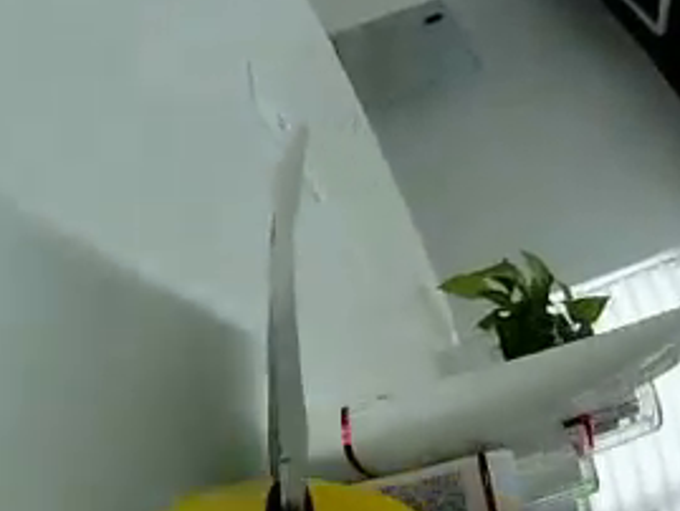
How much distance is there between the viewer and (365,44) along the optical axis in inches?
134.00

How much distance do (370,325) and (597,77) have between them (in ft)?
10.008

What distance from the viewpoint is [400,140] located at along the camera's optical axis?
305.3 cm

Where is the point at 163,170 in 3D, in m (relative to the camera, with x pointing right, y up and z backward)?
(-0.070, 0.033, -0.201)

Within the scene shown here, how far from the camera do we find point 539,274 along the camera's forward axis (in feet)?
3.910

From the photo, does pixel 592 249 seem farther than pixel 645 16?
No

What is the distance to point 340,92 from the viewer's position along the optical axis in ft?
2.947

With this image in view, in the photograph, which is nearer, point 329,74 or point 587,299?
point 329,74

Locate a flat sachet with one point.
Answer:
(276, 317)

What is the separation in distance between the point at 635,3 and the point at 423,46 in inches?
58.87

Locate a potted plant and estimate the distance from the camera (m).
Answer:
[524, 307], 1.057 m

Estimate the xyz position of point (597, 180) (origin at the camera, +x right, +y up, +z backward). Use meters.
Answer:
(1.396, 0.385, -2.625)

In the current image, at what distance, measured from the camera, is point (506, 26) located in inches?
125.29

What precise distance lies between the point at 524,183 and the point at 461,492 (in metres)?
2.782

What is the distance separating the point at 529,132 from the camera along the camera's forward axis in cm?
284.2

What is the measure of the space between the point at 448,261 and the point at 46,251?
264.8 centimetres

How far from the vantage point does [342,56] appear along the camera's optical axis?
339.8 centimetres

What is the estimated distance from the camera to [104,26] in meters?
0.186

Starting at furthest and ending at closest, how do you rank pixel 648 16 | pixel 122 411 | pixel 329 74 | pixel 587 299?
pixel 648 16, pixel 587 299, pixel 329 74, pixel 122 411
